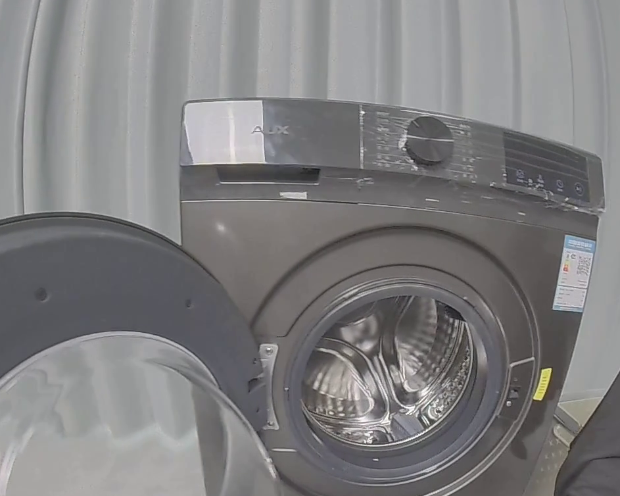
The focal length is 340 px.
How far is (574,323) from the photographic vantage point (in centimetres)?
45.3

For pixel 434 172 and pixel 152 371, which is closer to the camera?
pixel 152 371

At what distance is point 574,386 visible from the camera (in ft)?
3.56

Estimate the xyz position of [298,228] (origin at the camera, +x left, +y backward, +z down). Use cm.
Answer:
(1.5, -42.8, -2.4)

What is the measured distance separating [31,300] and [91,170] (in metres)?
0.91

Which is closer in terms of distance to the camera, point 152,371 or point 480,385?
point 152,371

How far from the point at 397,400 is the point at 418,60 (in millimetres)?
961

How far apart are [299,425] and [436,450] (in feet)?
0.79

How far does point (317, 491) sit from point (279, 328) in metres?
0.29

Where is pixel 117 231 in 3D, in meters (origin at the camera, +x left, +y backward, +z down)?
(0.144, -0.240, -0.018)

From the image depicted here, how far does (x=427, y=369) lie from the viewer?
74.2cm

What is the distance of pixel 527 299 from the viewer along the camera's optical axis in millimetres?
447

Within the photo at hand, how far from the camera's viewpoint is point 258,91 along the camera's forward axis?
0.95 metres

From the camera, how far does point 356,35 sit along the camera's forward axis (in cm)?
94.9

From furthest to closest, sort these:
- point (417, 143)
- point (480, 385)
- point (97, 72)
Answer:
point (97, 72) → point (480, 385) → point (417, 143)

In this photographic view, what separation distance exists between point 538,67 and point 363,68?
62.4 cm

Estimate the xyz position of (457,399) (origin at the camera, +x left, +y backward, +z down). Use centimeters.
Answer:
(-26.9, -53.6, 25.7)

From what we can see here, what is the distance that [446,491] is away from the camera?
0.46 meters

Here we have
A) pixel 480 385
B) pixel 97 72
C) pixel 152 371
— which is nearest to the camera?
pixel 152 371

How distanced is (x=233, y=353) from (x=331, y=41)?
0.98 m

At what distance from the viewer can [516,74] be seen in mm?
991

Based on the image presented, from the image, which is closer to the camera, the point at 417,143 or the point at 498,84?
the point at 417,143

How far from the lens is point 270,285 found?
43.3 centimetres
